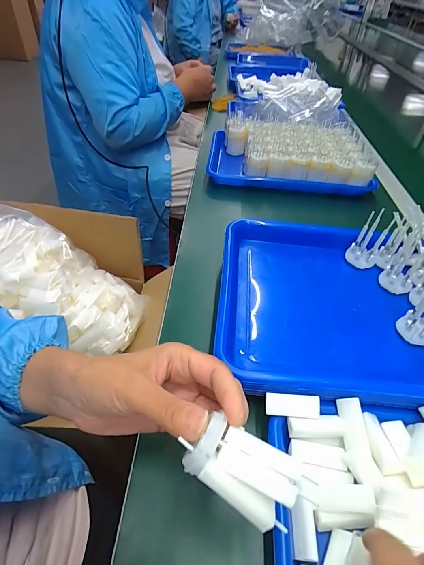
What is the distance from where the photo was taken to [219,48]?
7.282 ft

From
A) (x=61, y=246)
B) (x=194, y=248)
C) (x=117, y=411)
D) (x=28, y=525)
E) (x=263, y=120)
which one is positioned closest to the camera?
(x=117, y=411)

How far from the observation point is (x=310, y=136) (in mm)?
661

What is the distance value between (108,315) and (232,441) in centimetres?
41.8

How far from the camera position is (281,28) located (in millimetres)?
1603

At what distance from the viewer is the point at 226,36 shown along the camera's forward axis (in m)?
2.28

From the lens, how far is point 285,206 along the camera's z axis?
2.098 ft

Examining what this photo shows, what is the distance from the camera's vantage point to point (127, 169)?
99.2 cm

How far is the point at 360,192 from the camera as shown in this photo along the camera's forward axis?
1.971 ft

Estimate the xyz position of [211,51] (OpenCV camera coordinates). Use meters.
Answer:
(-0.001, -1.588, 2.174)

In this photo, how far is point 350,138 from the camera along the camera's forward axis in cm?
67.1

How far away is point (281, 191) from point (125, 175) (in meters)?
0.59

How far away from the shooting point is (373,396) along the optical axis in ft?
0.92

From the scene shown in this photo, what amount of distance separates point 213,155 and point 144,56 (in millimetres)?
394

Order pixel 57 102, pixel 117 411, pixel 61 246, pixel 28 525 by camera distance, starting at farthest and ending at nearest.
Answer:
pixel 57 102, pixel 61 246, pixel 28 525, pixel 117 411

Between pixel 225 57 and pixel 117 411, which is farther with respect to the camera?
pixel 225 57

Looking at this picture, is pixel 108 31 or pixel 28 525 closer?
pixel 28 525

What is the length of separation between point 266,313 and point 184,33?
2.49 meters

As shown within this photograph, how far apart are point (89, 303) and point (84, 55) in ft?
2.18

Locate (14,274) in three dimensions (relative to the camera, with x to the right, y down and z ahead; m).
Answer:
(-0.303, -0.012, 0.484)

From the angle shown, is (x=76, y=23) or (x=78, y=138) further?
(x=78, y=138)

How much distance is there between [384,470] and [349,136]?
0.65m

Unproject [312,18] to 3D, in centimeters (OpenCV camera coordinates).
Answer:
(47.7, -125.4, 150.3)
